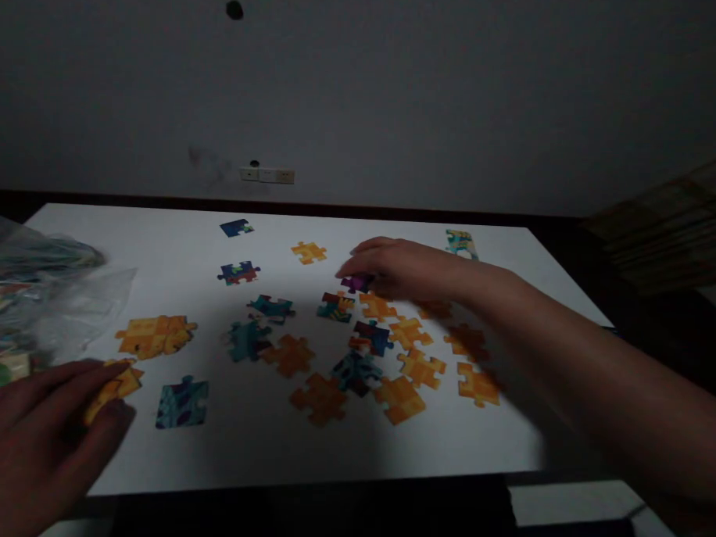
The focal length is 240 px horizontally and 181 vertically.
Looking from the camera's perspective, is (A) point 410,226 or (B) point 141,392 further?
(A) point 410,226

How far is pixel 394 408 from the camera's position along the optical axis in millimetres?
274

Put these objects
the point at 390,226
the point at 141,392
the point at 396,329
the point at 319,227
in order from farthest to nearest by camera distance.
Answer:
the point at 390,226
the point at 319,227
the point at 396,329
the point at 141,392

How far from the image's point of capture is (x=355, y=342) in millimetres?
308

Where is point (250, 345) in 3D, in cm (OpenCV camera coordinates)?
(-12.8, 12.0, 26.8)

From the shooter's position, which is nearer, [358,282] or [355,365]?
[355,365]

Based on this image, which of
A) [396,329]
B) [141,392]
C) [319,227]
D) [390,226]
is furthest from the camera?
[390,226]

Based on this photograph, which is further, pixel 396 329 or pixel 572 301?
pixel 572 301

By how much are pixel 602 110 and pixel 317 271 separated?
188.2 cm

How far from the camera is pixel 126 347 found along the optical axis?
220 millimetres

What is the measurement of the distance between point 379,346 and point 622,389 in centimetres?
19.3

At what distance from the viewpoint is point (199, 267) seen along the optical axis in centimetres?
31.1

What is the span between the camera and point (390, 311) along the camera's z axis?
0.348 meters

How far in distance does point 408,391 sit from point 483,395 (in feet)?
0.296

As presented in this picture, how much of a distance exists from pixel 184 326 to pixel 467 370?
351 millimetres

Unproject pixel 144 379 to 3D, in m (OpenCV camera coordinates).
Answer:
(-0.225, 0.156, 0.218)

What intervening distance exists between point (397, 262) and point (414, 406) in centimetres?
20.9

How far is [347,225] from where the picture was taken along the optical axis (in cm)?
44.8

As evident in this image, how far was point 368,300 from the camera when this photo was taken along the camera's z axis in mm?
352

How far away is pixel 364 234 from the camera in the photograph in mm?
443

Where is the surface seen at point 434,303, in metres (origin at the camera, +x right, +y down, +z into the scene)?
(0.105, 0.066, 0.377)

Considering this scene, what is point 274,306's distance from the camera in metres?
0.307

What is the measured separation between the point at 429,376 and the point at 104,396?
1.133 ft
